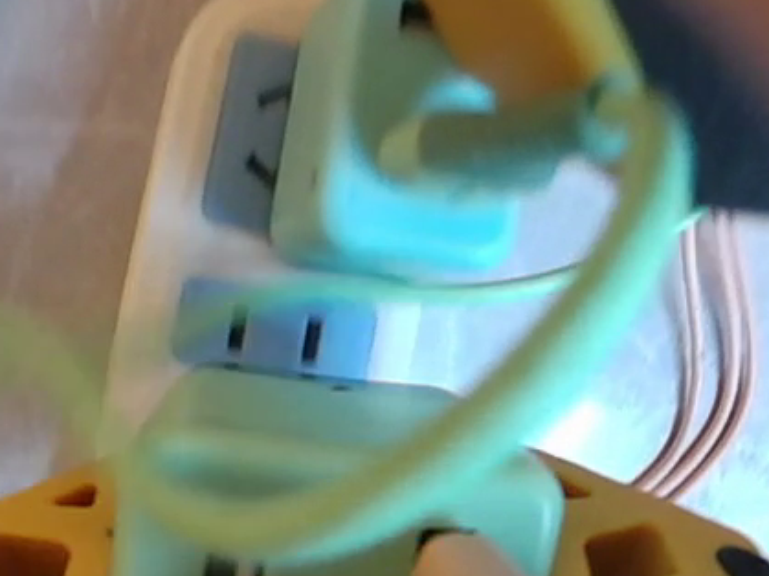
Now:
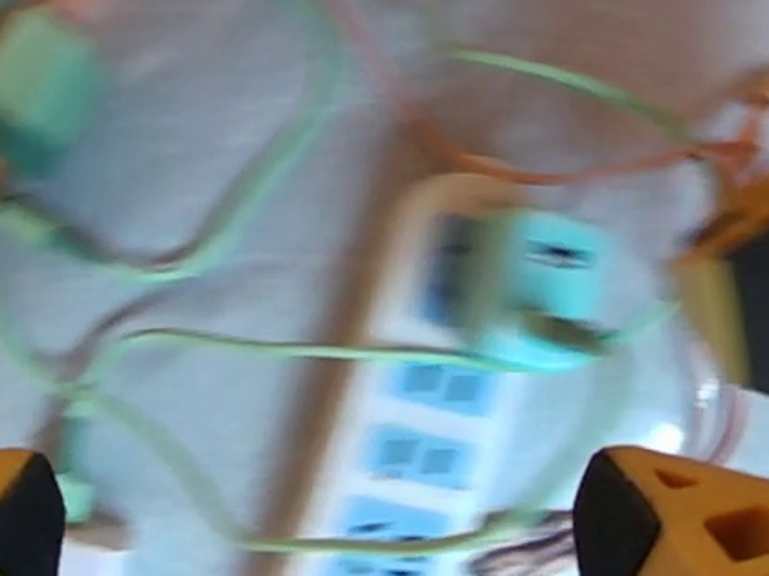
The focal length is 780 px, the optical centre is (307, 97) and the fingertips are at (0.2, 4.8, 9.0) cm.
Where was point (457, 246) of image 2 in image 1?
[275, 91]
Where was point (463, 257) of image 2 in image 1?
[283, 106]
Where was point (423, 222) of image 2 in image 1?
[221, 55]
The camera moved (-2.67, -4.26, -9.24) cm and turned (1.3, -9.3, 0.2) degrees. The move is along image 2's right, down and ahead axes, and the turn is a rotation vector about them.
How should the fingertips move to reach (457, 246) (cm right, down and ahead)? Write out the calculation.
Same point in image 1: (275, 91)
Lens distortion: small
With the camera's turn undone = (275, 91) rotated by (-1.3, 9.3, -0.2) degrees = (402, 109)
Disparity in y = 109 − 246 = -137 px
Pixels from centre = 109 − 97 = 12 px
Depth = (focal length × move down − pixels from centre × move ahead) / disparity = (780 × (-4.26) − 12 × (-9.24)) / (-137) = (-3322.8 − (-110.88)) / (-137) = -3211.92 / (-137) = 23.4 cm
Right of the camera ≈ 4.7 cm
Down from the camera ≈ 4.6 cm
Offset = (right, down, depth) − fingertips = (4.7, 4.6, 23.4) − (0.2, 4.8, 9.0) = (4.5, -0.2, 14.4) cm
Is that point where the fingertips would close? no
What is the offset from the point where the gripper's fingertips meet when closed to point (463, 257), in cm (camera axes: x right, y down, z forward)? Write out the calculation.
Same point in image 1: (283, 106)
Lens distortion: small
With the camera's turn undone = (283, 106) rotated by (-1.3, 9.3, -0.2) degrees = (410, 124)
Disparity in y = 124 − 257 = -133 px
Pixels from centre = 124 − 97 = 27 px
Depth = (focal length × move down − pixels from centre × move ahead) / disparity = (780 × (-4.26) − 27 × (-9.24)) / (-133) = (-3322.8 − (-249.48)) / (-133) = -3073.32 / (-133) = 23.1 cm
Right of the camera ≈ 4.8 cm
Down from the camera ≈ 4.9 cm
Offset = (right, down, depth) − fingertips = (4.8, 4.9, 23.1) − (0.2, 4.8, 9.0) = (4.6, 0.1, 14.1) cm
Is that point where the fingertips would close? no
